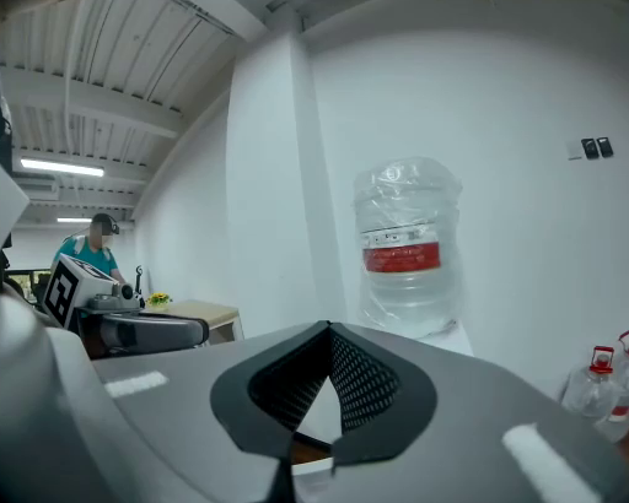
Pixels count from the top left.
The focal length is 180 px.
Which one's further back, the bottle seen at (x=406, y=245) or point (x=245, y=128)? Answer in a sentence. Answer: Between the bottle seen at (x=406, y=245) and point (x=245, y=128), the more distant from the lens is point (x=245, y=128).
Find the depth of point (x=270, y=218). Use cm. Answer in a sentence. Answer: Point (x=270, y=218) sits 80.9 cm from the camera.
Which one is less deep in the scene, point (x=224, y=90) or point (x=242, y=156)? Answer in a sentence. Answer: Point (x=224, y=90) and point (x=242, y=156) differ in depth, and the closer of them is point (x=242, y=156).
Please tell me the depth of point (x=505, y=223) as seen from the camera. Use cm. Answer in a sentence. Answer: Point (x=505, y=223) appears at a camera distance of 54.2 cm.
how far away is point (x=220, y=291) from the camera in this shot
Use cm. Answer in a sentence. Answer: The distance from the camera to point (x=220, y=291) is 159.9 cm.
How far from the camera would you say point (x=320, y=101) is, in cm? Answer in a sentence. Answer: The distance between the camera and point (x=320, y=101) comes out to 91.1 cm.
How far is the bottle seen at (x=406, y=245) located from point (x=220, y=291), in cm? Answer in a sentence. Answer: The bottle seen at (x=406, y=245) and point (x=220, y=291) sit about 165.2 cm from each other.
